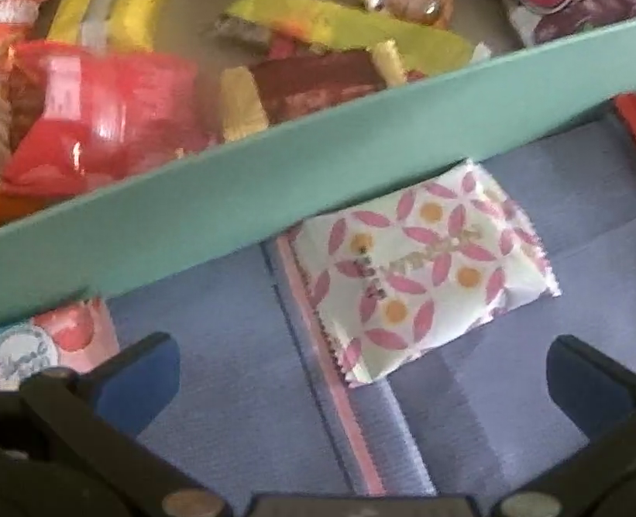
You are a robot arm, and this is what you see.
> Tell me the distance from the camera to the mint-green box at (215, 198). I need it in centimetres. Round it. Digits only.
17
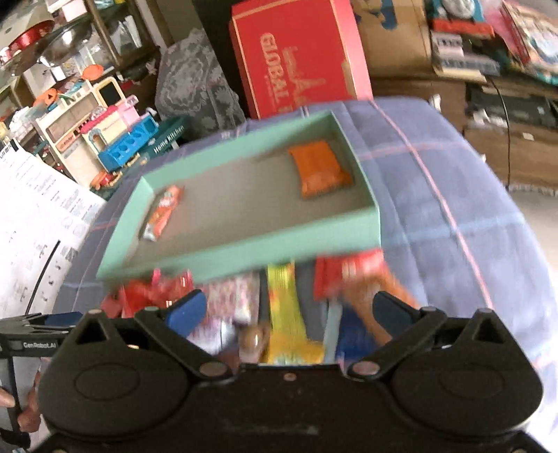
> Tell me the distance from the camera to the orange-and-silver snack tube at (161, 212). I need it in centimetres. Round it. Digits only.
41
